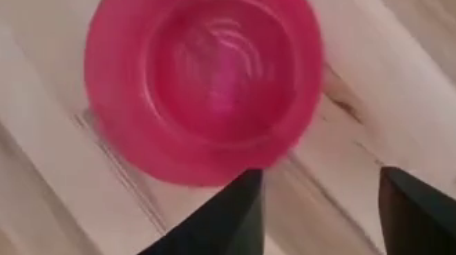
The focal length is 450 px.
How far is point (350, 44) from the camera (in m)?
0.249
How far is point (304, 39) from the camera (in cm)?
25.0
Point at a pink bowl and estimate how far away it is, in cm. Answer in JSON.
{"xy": [203, 61], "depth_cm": 25.8}
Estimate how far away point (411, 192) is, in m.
0.090
